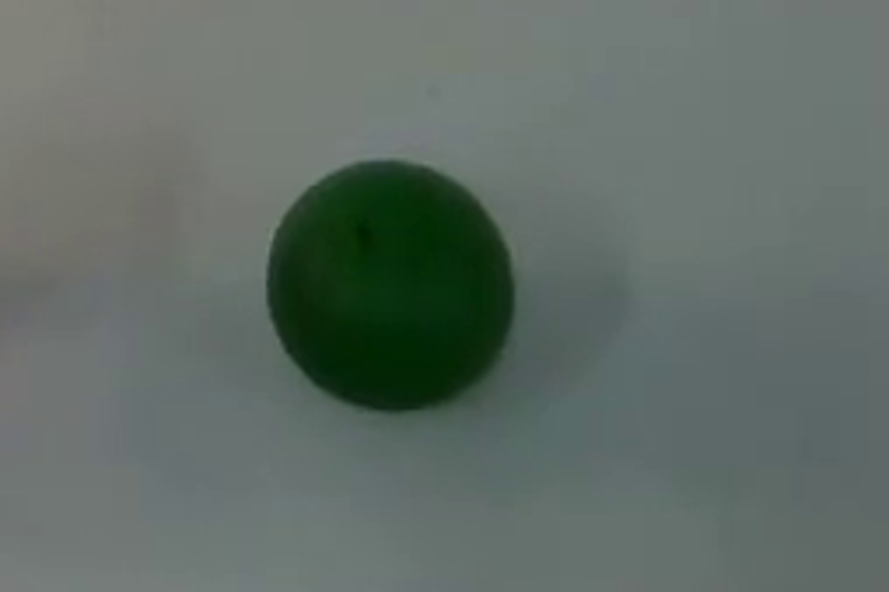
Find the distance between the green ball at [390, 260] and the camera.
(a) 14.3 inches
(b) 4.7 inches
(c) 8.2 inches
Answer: a
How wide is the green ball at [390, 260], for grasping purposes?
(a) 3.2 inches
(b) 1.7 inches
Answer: b
